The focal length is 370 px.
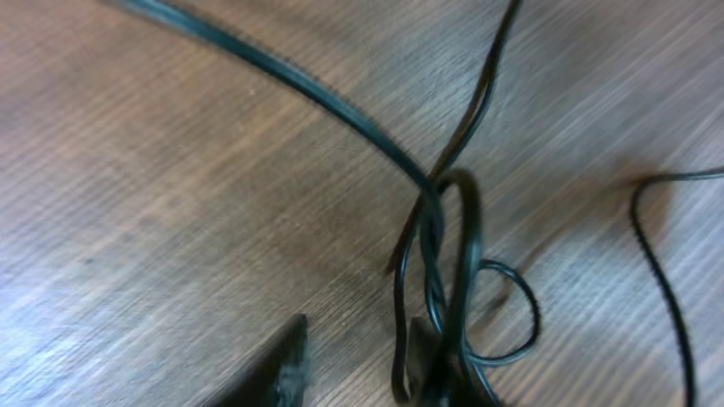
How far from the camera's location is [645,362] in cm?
17.8

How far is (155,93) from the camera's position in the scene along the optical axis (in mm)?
114

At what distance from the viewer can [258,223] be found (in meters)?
0.124

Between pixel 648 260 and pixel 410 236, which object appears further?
pixel 648 260

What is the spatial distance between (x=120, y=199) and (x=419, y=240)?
0.101m

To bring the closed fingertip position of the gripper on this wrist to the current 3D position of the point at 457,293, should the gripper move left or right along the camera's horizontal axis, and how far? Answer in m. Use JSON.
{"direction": "right", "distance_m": 0.037}

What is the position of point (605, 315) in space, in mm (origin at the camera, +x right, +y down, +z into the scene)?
(113, 52, 169)

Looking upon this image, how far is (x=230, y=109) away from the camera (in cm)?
12.0

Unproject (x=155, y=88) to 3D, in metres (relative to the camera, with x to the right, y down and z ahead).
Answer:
(-0.065, -0.036, 0.114)

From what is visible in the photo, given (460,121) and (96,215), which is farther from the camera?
(460,121)

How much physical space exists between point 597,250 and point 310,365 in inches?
5.36

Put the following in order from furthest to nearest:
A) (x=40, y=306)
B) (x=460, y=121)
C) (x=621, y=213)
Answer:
(x=621, y=213) > (x=460, y=121) > (x=40, y=306)

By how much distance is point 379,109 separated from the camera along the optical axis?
5.29 inches

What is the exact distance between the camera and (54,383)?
110 millimetres

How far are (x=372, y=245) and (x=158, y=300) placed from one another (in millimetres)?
73

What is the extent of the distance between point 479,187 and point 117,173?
0.416 ft

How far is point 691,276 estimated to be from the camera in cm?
18.4

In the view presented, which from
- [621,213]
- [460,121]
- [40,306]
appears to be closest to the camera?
[40,306]

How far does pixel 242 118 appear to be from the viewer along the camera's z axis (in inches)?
4.78

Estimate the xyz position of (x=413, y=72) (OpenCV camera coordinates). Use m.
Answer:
(0.019, -0.049, 0.138)

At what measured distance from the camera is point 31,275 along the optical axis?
0.107m

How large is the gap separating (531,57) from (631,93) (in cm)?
5.8

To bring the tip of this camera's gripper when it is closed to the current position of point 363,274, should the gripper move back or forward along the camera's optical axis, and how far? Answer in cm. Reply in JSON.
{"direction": "forward", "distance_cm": 4.0}

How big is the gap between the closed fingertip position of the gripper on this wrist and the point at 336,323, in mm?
40

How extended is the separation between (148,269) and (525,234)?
142 mm

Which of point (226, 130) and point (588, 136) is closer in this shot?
point (226, 130)

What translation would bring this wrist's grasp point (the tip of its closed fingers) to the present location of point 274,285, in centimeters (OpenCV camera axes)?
(-2.9, -0.6, 3.1)
